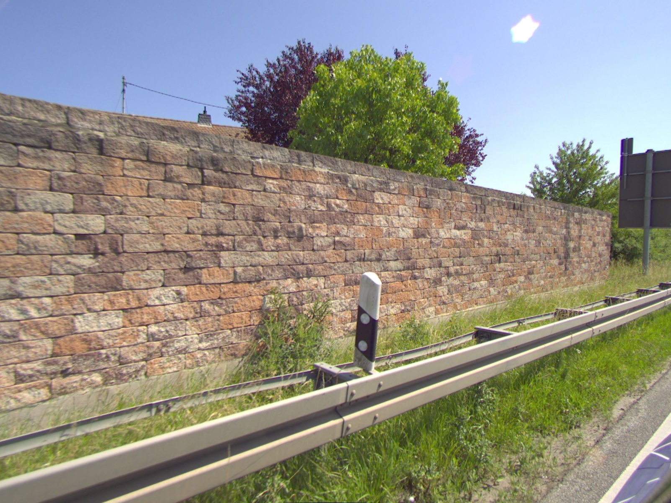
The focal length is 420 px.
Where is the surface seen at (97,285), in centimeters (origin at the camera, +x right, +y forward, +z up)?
(-191, 332, -26)

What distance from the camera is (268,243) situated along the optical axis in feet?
14.6

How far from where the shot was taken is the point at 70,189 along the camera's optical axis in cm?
315

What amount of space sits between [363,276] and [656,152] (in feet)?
54.9

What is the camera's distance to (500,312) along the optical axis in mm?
7598

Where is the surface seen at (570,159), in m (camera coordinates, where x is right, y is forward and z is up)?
(13.94, 24.85, 5.29)

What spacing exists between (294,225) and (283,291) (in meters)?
0.73

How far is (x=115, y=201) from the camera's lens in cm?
338

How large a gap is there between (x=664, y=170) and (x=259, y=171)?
18131 mm

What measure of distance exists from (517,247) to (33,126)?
8.35m

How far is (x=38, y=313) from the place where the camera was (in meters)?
3.06

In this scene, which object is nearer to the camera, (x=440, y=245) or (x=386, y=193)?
(x=386, y=193)

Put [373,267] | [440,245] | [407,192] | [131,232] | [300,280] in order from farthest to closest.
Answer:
[440,245] > [407,192] > [373,267] > [300,280] > [131,232]

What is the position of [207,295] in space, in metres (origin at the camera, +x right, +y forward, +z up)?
(-1.23, 3.98, -0.41)

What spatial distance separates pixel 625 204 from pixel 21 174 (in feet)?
66.0

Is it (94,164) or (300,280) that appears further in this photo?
(300,280)

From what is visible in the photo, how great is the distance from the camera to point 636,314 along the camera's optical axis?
6.13m

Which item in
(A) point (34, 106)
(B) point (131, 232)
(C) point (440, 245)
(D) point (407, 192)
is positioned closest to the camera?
(A) point (34, 106)

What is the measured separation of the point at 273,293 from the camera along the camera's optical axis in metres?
4.51

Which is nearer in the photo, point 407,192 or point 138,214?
point 138,214

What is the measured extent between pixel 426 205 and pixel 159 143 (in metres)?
4.11

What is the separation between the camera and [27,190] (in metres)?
2.95

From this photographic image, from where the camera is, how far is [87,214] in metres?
3.24
